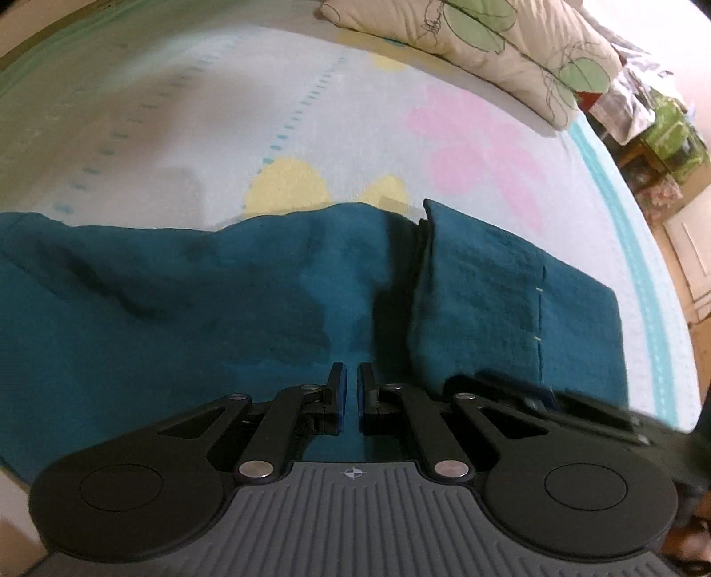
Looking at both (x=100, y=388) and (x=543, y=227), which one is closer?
(x=100, y=388)

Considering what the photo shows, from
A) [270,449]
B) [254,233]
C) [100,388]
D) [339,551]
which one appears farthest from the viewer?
[254,233]

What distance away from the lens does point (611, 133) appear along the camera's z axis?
107.7cm

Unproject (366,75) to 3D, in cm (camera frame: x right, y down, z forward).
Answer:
(1.8, -30.7, 38.6)

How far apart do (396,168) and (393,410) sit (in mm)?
265

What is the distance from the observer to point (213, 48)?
327 millimetres

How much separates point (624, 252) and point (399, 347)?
49.6cm

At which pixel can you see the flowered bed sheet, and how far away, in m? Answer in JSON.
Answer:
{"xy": [400, 111], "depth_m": 0.362}

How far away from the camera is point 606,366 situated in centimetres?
26.2

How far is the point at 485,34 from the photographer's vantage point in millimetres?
423

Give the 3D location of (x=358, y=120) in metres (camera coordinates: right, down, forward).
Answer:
(0.005, -0.191, 0.325)

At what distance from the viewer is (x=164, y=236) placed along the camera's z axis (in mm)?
178

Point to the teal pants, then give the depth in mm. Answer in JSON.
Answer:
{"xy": [178, 302], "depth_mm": 166}

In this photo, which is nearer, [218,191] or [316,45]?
[218,191]

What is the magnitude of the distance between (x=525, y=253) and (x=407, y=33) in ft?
1.62

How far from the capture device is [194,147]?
0.24 meters

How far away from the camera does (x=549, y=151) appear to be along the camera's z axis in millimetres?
468

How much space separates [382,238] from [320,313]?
0.244 feet

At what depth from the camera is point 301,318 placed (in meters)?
0.18
